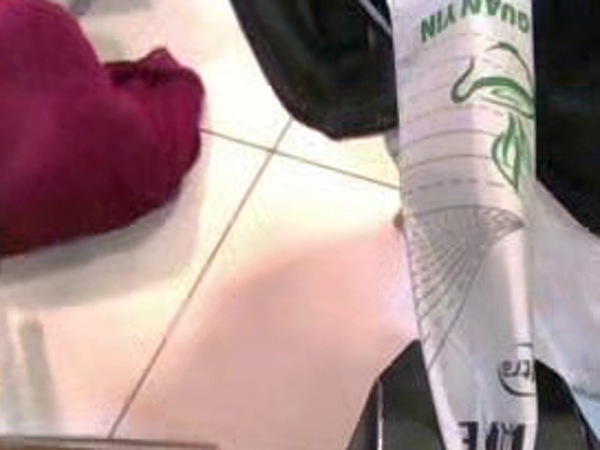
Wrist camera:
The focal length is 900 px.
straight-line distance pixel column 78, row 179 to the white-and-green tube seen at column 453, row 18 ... 86cm
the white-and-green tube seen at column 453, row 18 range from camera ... 9cm
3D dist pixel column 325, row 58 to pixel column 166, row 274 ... 48cm
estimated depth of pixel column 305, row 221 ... 98cm
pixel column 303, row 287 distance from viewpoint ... 93cm
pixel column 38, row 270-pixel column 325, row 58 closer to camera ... pixel column 325, row 58
